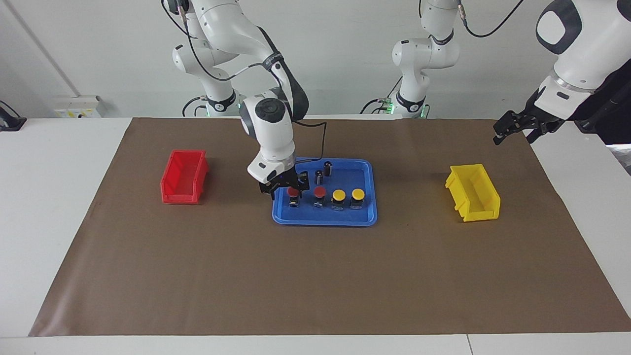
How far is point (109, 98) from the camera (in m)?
1.867
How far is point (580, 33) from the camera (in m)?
0.540
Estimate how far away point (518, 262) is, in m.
0.908
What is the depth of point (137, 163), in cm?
109.7
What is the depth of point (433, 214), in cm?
99.1
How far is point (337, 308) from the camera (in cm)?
82.4
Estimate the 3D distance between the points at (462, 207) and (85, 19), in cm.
189.6
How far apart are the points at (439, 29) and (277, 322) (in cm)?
105.5
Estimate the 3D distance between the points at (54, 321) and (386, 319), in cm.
86.6
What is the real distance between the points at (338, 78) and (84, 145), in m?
1.320
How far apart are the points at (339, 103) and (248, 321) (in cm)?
152.3
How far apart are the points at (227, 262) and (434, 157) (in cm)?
81.6
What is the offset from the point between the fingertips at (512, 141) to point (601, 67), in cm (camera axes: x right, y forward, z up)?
-0.3, -24.4, 9.9
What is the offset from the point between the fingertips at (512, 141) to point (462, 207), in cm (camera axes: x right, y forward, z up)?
-3.0, 20.4, -18.9
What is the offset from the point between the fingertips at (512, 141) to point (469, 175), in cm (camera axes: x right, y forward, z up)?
3.2, 27.9, -8.7
